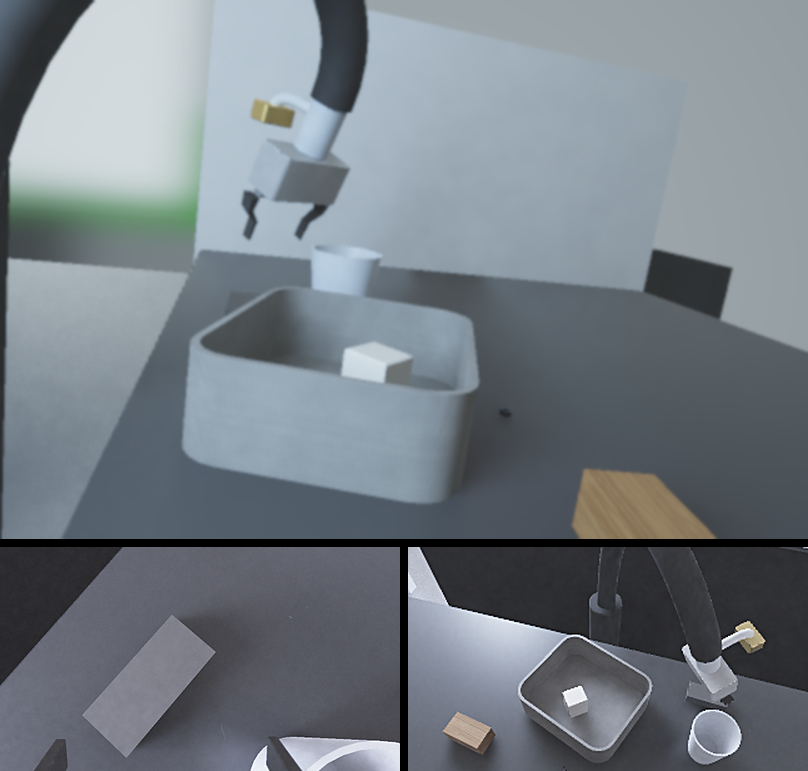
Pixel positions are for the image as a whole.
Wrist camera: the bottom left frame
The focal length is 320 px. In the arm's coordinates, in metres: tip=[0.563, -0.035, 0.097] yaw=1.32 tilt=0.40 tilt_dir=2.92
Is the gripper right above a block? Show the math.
Block: pixel (148, 685)
Spot straight below the gripper: (168, 720)
Offset right in the image ~ -0.012 m
Offset up in the image ~ 0.024 m
Image right, in the arm's axes = (cos(yaw), sin(yaw)) = (cos(1.32), sin(1.32)) = (0.248, 0.969)
Image up, in the arm's axes = (-sin(yaw), cos(yaw)) = (-0.969, 0.248)
Move = offset right * image right + offset up * image up = -0.012 * (0.248, 0.969) + 0.024 * (-0.969, 0.248) = (-0.026, -0.006) m
New position = tip + move = (0.563, -0.035) + (-0.026, -0.006) = (0.537, -0.041) m
Distance to move = sqrt((-0.026)**2 + (-0.006)**2) = 0.027 m
Lined up (within 0.02 m)? 0.027 >= 0.02, so no
